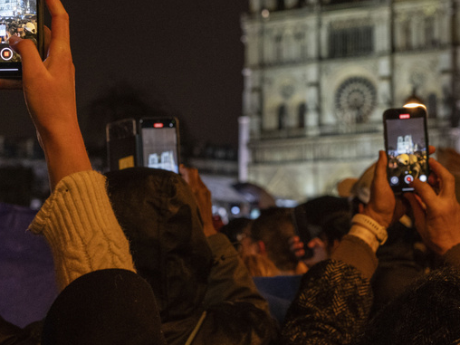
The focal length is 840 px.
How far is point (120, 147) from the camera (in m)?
3.572
